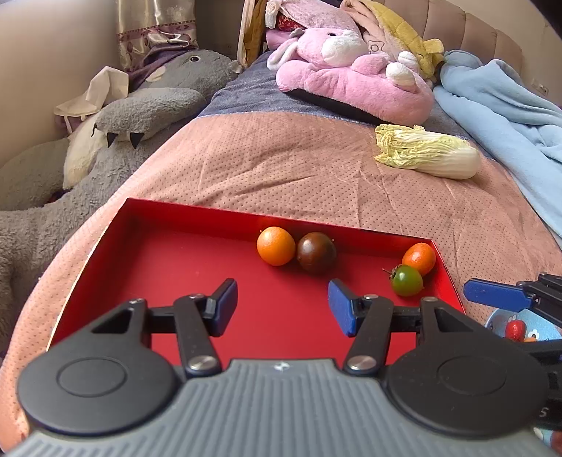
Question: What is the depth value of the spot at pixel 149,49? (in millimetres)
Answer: 1014mm

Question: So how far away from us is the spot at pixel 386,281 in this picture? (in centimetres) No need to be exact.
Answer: 26cm

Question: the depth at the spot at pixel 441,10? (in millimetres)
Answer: 1149mm

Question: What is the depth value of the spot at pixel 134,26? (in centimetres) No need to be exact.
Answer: 92cm

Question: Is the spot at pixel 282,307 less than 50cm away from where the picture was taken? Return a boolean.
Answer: true

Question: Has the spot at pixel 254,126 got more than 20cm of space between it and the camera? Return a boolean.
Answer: true

